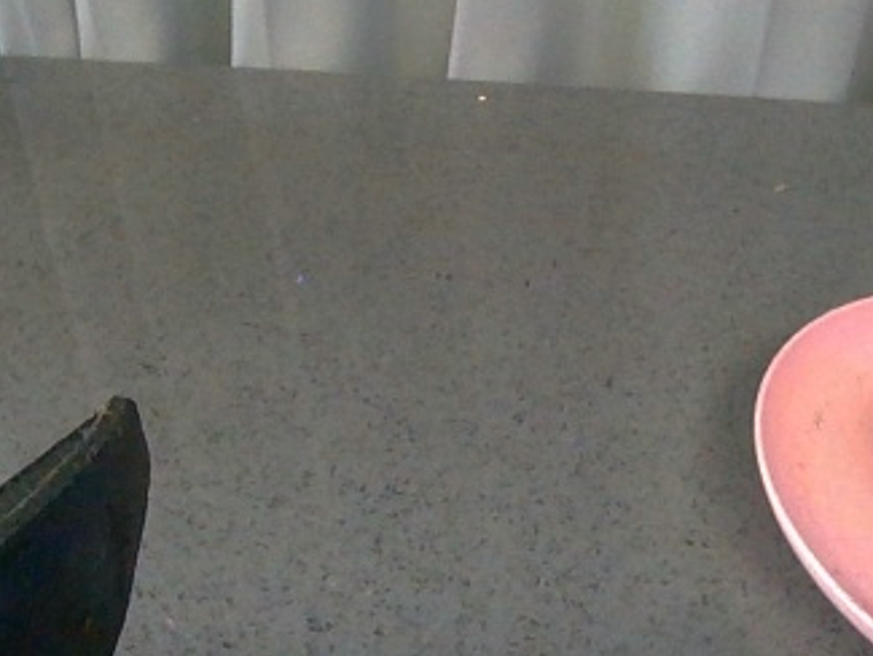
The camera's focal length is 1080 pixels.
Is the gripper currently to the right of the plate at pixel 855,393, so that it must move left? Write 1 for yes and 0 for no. 0
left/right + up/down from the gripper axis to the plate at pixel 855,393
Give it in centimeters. Right: 15.7 centimeters, then down: 22.3 centimeters.
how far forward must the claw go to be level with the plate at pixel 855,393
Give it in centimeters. 28.0 centimeters.
